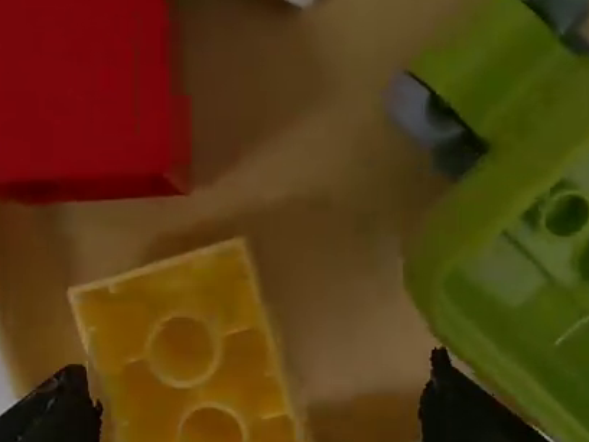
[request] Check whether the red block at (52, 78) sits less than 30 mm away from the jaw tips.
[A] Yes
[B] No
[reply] [B]
